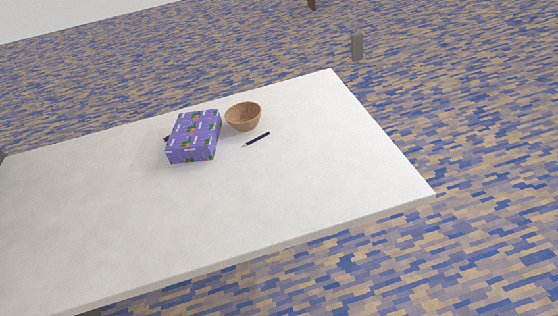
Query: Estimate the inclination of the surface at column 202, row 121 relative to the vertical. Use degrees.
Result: 90°.
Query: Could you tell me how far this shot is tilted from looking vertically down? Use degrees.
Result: 49°.
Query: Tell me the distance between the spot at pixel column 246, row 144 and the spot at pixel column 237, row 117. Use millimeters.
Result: 147 millimeters.
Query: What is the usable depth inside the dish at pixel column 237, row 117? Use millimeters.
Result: 48 millimeters.
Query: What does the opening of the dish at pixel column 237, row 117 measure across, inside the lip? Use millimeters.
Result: 113 millimeters.
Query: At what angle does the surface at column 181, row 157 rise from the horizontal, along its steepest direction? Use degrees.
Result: 90°.
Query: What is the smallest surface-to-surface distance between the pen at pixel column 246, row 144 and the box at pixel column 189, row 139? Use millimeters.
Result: 84 millimeters.
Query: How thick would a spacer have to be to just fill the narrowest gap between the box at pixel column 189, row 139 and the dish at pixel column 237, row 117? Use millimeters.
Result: 25 millimeters.
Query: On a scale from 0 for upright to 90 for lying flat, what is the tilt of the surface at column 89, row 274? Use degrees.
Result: 90°.
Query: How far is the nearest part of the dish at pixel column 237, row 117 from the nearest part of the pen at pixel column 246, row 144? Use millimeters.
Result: 44 millimeters.
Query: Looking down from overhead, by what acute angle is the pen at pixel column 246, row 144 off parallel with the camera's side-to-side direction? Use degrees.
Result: 32°.
